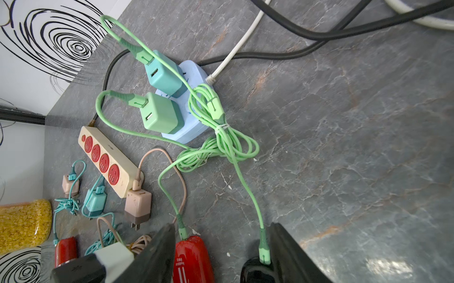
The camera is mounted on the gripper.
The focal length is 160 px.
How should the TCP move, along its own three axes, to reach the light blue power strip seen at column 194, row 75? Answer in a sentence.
The arm brings its fingertips to the light blue power strip seen at column 194, row 75 by translating the gripper 1.6 in left, 2.6 in up and 6.8 in forward.

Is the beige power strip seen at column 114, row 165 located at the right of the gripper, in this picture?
No.

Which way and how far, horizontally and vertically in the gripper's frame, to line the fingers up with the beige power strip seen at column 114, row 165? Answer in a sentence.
The in-plane displacement from the gripper axis to the beige power strip seen at column 114, row 165 amounts to 8.1 in left and 3.4 in down.

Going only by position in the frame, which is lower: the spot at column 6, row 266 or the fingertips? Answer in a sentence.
The spot at column 6, row 266 is lower in the frame.

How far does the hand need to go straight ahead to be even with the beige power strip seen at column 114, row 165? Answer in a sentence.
Depth-wise, along the approach, the beige power strip seen at column 114, row 165 lies in front of the fingers by 7.3 in.

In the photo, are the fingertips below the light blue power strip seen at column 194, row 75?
Yes.

